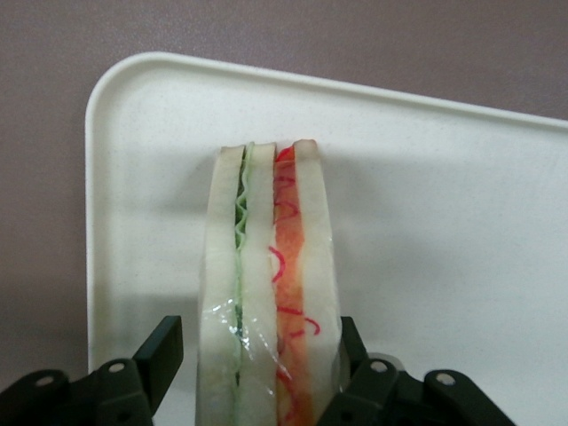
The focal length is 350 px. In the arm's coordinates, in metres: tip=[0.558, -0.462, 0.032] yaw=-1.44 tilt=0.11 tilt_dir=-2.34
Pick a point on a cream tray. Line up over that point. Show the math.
Cream tray: at (445, 221)
Where the gripper would land: (260, 301)
Gap right in the picture ≈ 0.102 m
Gap up in the picture ≈ 0.042 m
Picture right, in the arm's axes = (cos(yaw), sin(yaw)) = (cos(-1.44), sin(-1.44)) = (0.130, -0.991)
Picture up, in the arm's axes = (-sin(yaw), cos(yaw)) = (0.991, 0.130)
Move = gap right × picture right + gap up × picture up = 0.102 × (0.130, -0.991) + 0.042 × (0.991, 0.130) = (0.055, -0.096) m
Target = tip + move = (0.558, -0.462) + (0.055, -0.096) = (0.613, -0.558) m
Distance to move = √(0.055² + (-0.096)²) = 0.111 m
Lined up before the move (within 0.02 m)? 0.111 ≥ 0.02, so no
